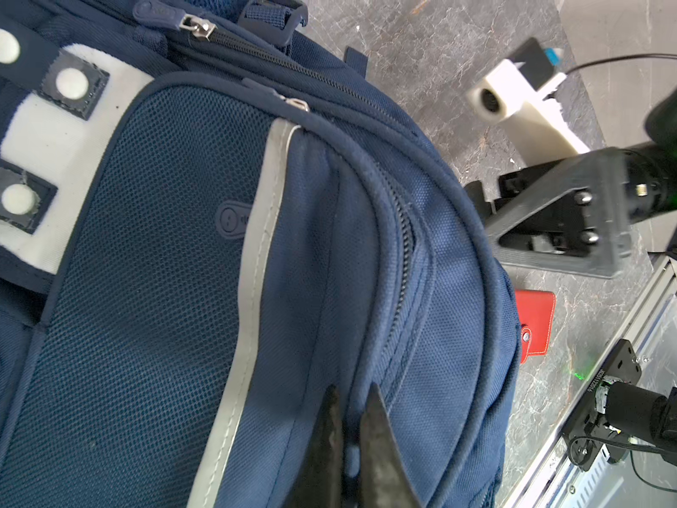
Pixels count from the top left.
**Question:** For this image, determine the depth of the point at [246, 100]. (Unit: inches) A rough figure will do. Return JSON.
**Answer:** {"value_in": 4}

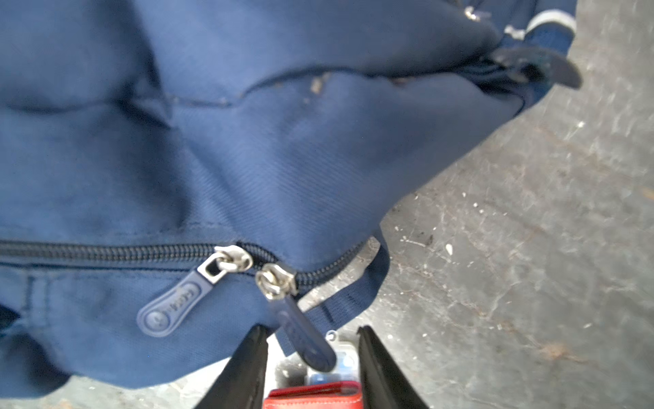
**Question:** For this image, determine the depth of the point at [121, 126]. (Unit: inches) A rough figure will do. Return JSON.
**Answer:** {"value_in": 2}

